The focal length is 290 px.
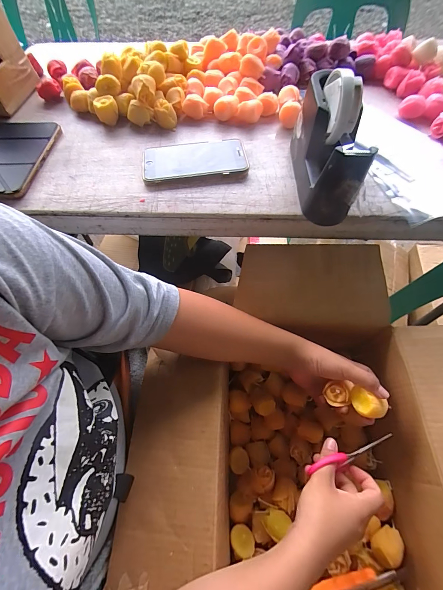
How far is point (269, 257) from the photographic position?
1.336 ft

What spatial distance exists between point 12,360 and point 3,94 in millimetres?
548

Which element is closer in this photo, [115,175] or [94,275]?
[94,275]

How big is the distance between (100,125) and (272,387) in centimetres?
55.1

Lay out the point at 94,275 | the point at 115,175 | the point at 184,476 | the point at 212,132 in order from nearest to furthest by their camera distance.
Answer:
the point at 94,275 < the point at 184,476 < the point at 115,175 < the point at 212,132

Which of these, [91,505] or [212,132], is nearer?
[91,505]

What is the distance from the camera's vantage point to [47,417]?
233 mm

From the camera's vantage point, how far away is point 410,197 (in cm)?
39.8

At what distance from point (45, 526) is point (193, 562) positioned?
0.589ft

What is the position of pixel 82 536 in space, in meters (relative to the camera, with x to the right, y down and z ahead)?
(-0.113, 0.192, 0.243)

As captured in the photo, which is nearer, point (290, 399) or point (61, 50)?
point (290, 399)

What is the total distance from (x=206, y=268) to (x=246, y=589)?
560 millimetres

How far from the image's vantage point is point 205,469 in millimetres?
356

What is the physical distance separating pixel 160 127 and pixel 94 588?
62.0 cm

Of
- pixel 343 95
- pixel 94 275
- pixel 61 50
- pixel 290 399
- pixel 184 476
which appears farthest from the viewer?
pixel 61 50

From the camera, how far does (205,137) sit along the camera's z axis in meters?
0.45

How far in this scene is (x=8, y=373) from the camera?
0.647ft

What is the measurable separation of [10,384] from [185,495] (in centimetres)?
24.8

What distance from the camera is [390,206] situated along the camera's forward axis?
0.40 meters

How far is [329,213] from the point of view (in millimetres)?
357

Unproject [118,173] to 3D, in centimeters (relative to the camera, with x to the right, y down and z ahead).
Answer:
(-15.8, -18.8, 41.0)

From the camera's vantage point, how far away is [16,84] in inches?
18.73

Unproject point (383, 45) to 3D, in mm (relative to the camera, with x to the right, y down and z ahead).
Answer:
(347, -544, 586)
